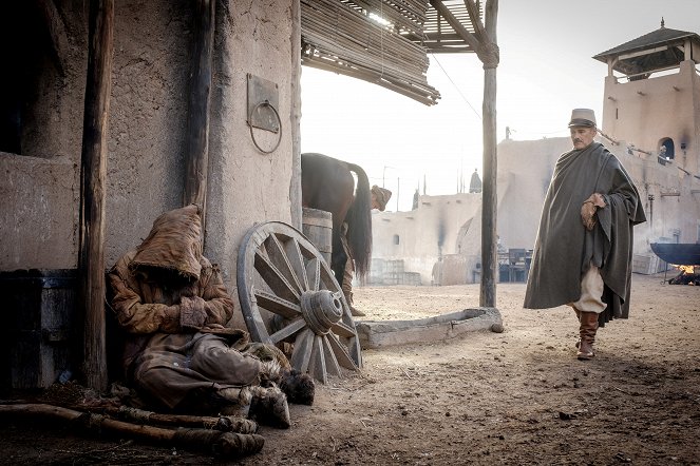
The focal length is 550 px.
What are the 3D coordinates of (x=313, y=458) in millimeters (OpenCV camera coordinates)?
(-144, 876, 2131)

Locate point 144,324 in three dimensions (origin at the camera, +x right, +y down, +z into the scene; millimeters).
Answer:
(-974, 432, 2596)

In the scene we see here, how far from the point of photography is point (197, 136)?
11.6 feet

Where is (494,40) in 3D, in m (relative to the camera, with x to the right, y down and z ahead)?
(1.82, -2.43, 6.92)

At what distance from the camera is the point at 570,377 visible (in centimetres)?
360

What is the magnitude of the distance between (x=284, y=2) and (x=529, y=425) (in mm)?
3474

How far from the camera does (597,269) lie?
4402mm

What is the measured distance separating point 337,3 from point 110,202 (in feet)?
11.6

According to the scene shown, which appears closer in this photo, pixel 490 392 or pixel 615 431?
pixel 615 431

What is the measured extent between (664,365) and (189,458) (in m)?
3.44

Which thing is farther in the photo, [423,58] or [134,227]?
[423,58]

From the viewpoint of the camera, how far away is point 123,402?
2.53 m

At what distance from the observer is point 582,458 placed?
2.10m

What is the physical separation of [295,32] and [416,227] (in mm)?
28202

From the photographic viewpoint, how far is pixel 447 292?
11828 millimetres

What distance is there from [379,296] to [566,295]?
19.0 feet

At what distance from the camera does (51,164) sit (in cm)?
320

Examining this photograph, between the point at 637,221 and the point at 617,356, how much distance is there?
43.8 inches

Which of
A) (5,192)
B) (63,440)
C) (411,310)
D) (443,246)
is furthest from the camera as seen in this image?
(443,246)

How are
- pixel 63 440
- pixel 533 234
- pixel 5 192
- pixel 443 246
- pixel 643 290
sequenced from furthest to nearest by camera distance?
pixel 443 246, pixel 533 234, pixel 643 290, pixel 5 192, pixel 63 440

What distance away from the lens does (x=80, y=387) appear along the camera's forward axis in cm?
258

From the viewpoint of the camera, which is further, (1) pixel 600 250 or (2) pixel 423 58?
(2) pixel 423 58

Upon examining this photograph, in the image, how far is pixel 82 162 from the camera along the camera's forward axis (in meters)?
2.72
